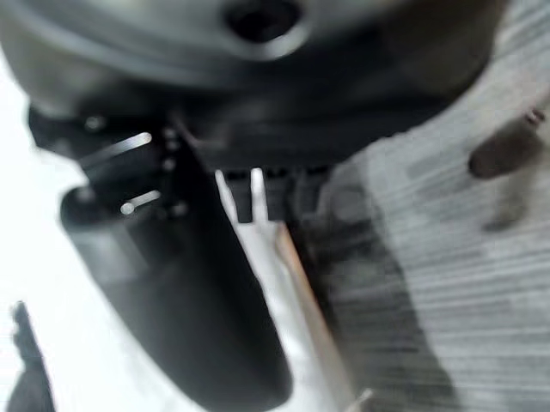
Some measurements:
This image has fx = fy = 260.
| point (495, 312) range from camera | 0.550 metres |
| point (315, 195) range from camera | 0.142 metres |
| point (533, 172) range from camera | 0.461 metres |
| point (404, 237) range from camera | 0.649 metres |
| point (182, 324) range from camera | 0.061 metres |
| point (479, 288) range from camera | 0.561 metres |
